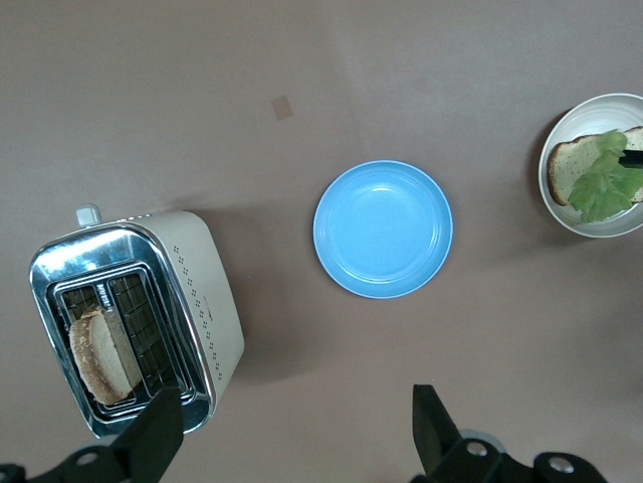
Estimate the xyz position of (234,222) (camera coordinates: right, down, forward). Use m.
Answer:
(-0.133, -0.034, 0.575)

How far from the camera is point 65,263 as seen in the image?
399mm

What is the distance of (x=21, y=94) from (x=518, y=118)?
705mm

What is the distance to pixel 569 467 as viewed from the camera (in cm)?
9.2

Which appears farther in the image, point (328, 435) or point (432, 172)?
point (328, 435)

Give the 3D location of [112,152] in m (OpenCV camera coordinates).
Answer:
(-0.307, -0.135, 0.558)

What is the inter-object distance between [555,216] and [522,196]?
5.2 centimetres

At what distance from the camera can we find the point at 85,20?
529 mm

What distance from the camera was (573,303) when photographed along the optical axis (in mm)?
595

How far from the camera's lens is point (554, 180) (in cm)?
55.0

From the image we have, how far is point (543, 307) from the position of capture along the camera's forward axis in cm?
59.6

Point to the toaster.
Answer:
(196,292)

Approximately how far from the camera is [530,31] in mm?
532

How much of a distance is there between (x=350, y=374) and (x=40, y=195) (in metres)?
0.54

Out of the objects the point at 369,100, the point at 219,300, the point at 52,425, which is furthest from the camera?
the point at 52,425

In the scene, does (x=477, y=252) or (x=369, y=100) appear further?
(x=477, y=252)

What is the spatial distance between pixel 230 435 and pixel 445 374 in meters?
0.36

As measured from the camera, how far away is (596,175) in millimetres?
518
